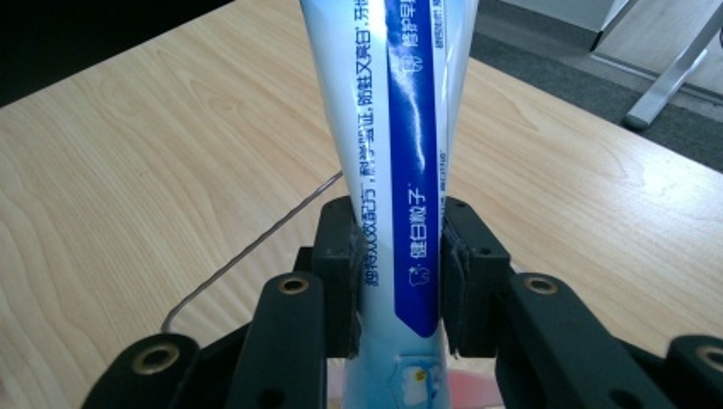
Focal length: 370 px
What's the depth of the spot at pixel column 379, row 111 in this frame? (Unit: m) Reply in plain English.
It's 0.08 m away.

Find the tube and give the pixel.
column 401, row 171

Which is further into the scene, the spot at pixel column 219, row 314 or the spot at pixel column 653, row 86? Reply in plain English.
Probably the spot at pixel column 653, row 86.

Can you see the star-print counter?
no

